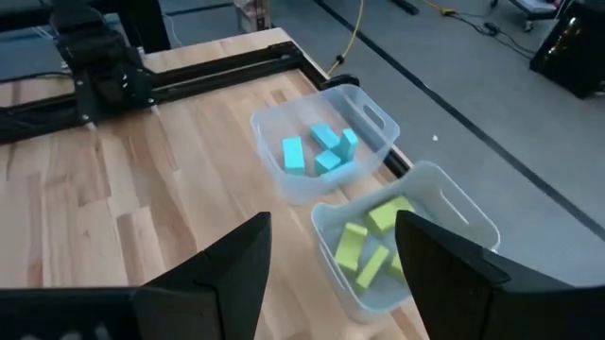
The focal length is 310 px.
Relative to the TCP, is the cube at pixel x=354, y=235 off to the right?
Yes.

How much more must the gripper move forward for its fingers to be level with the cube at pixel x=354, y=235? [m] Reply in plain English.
The forward offset of the cube at pixel x=354, y=235 from the gripper's fingertips along the tool axis is 0.249 meters.

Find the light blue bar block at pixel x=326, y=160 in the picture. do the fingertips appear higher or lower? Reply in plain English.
In the picture, the fingertips appear lower than the light blue bar block at pixel x=326, y=160.

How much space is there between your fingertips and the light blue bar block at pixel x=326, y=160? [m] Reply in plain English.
The gap between the jaw tips and the light blue bar block at pixel x=326, y=160 is about 0.364 meters.

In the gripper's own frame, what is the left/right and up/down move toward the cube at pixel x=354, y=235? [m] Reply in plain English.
To line the gripper up with the cube at pixel x=354, y=235 in its own frame, it should move 0.048 meters to the right and 0.164 meters down.

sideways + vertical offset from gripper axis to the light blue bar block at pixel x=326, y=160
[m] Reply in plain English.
The in-plane displacement from the gripper axis to the light blue bar block at pixel x=326, y=160 amounts to 0.016 meters to the right and 0.094 meters down.

